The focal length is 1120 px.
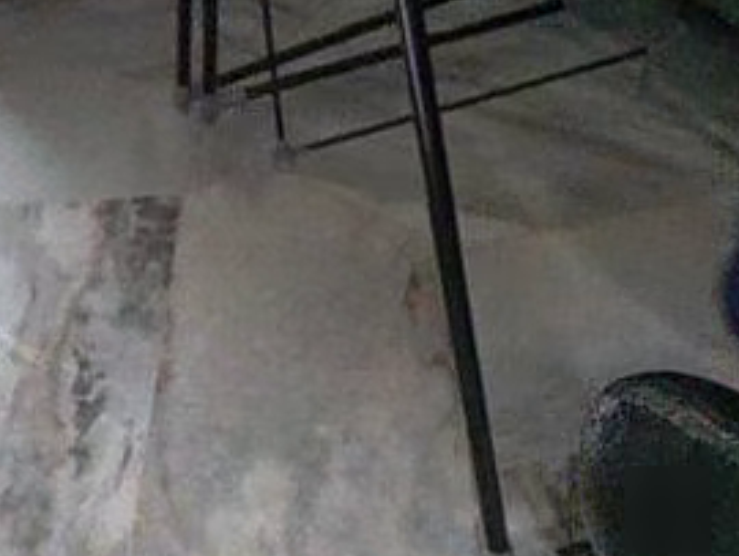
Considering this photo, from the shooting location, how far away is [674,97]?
1407mm

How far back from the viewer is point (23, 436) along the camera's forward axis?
3.374 feet

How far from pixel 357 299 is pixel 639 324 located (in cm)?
27.2

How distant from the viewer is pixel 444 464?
1000mm

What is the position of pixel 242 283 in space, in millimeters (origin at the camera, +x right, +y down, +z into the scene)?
(-135, 6, 1179)

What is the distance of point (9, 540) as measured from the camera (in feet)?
3.084

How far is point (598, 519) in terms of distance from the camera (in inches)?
4.15

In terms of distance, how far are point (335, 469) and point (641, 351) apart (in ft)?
1.035

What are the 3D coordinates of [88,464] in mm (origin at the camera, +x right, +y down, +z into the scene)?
(-258, 172, 1002)

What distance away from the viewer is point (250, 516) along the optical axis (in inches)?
37.79

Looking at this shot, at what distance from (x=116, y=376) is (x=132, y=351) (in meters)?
0.034

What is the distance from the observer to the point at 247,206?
1.273 m

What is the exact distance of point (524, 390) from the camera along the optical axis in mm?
1065

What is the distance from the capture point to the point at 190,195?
50.77 inches

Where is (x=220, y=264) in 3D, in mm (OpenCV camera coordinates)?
(-162, -14, 1202)
